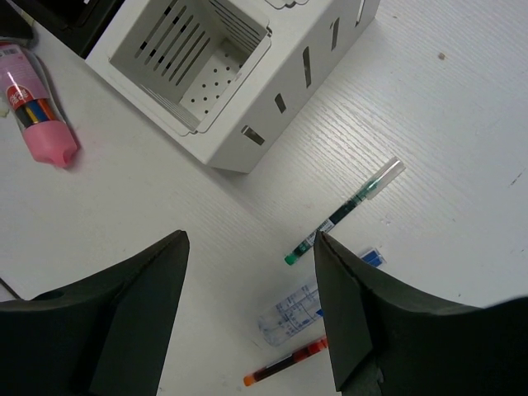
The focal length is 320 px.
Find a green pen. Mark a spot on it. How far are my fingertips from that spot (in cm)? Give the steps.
Where the fingertips would meet: at (250, 238), depth ≈ 14.9 cm
Green pen: at (346, 209), depth ≈ 30.2 cm
Forward = object depth − fingertip depth = 30.2 − 14.9 = 15.3 cm
Right of the fingertips ≈ 8.3 cm
Down from the fingertips ≈ -1.0 cm
Straight-line distance = √(forward² + right² + down²) = √(15.3² + 8.3² + (-1.0)²) = 17.4 cm
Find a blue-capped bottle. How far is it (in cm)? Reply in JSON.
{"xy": [290, 312], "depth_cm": 29.5}
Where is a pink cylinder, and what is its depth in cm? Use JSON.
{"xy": [38, 107], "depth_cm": 32.5}
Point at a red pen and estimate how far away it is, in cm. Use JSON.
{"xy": [288, 365], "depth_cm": 31.6}
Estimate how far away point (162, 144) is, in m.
0.339
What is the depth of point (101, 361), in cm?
7.1
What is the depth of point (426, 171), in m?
0.294
